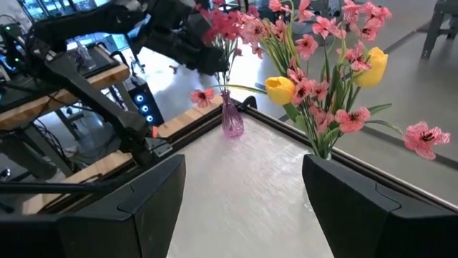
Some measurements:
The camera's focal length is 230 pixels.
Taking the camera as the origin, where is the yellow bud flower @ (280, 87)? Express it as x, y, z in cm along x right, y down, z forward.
(6.2, -4.7, 27.3)
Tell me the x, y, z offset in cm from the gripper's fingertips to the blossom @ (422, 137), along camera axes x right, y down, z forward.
(17.4, -0.9, 10.9)
